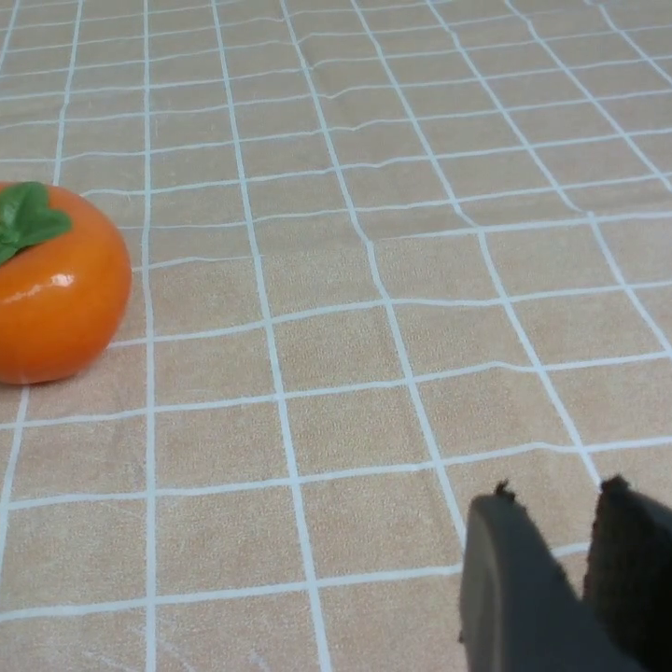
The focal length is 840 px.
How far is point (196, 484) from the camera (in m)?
0.283
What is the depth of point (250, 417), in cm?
30.4
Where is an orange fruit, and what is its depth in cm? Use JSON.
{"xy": [13, 264], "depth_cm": 29.4}
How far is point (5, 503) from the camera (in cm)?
28.5
